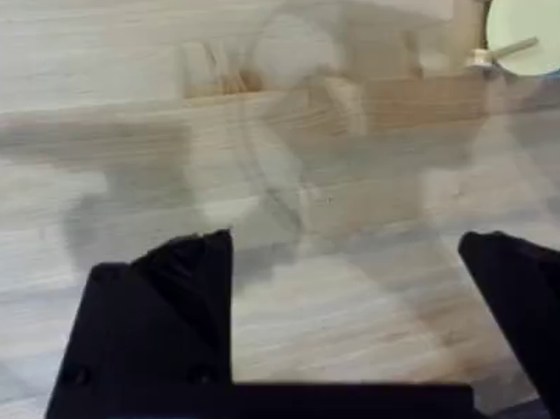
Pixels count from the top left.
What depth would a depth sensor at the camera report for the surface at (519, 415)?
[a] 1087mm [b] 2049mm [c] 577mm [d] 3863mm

[c] 577mm

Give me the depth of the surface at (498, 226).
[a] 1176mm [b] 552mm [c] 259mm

[b] 552mm

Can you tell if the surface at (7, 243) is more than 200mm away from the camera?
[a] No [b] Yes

[b] Yes

